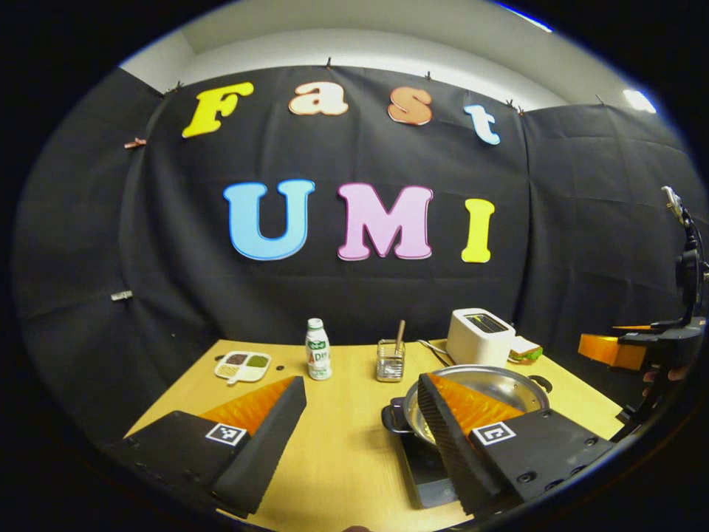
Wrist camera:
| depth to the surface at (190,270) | 0.727 metres. |
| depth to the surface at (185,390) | 0.432 metres. |
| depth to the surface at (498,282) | 0.906 metres. |
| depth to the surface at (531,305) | 0.904 metres. |
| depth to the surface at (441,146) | 0.798 metres. |
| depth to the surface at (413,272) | 0.853 metres. |
